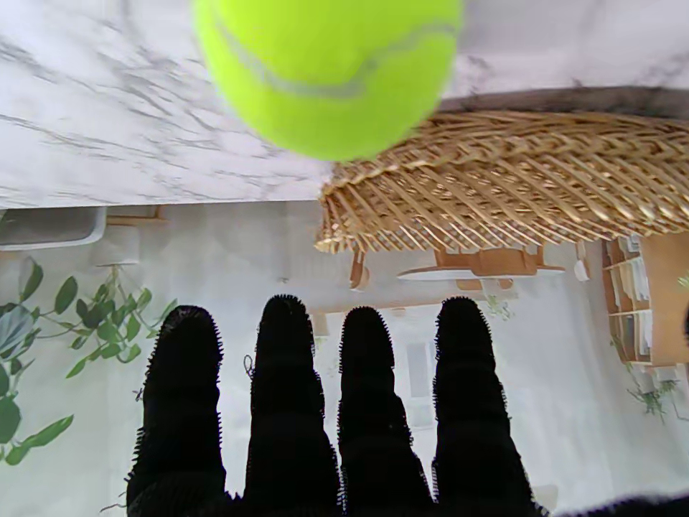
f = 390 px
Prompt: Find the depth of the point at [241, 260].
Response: 0.696 meters

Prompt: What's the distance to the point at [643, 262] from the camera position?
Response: 0.907 meters

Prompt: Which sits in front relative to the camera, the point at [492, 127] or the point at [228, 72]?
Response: the point at [228, 72]

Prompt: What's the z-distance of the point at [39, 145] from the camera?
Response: 0.266 meters

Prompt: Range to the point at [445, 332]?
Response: 0.114 meters

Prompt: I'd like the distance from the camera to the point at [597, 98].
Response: 0.220 meters

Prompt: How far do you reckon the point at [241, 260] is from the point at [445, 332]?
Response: 0.618 meters

